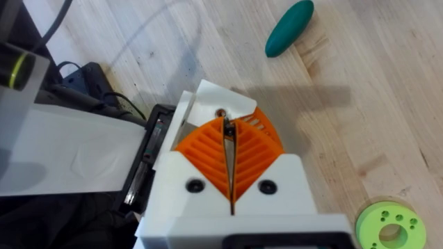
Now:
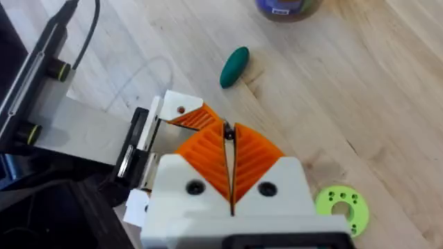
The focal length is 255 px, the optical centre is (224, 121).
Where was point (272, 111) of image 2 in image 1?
[329, 98]
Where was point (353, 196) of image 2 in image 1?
[412, 220]
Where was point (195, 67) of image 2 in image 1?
[232, 21]
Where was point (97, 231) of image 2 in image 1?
hidden
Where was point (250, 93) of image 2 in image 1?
[303, 69]
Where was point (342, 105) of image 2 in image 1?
[427, 103]
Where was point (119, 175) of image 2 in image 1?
[126, 202]
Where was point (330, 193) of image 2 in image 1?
[383, 213]
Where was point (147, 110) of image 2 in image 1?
[171, 112]
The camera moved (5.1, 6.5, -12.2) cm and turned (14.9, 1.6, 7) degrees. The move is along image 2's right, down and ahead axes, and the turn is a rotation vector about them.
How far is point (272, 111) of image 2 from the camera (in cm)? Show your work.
In image 1: (329, 98)
Lens distortion: small
With the camera's turn undone = (329, 98) rotated by (-14.9, -1.6, -7) degrees = (322, 152)
Disparity in x = 322 - 272 = 50 px
Pixels from centre = 322 - 224 = 98 px
Depth = (focal length × move right - pixels from centre × move ahead) / disparity = (255 × 5.1 - 98 × (-12.2)) / 50 = (1300.5 - (-1195.6)) / 50 = 2496.1 / 50 = 49.9 cm
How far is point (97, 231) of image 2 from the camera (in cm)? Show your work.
In image 1: hidden, so can't triangulate
Estimated depth ≈ 101.9 cm
